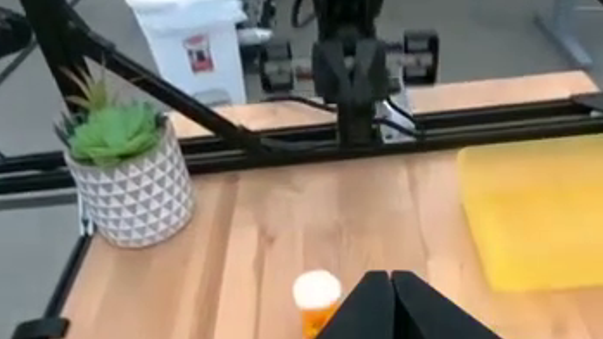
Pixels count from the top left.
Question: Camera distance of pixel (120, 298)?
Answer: around 64.7 centimetres

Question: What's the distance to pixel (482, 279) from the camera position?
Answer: around 59.0 centimetres

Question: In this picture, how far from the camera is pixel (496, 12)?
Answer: around 308.2 centimetres

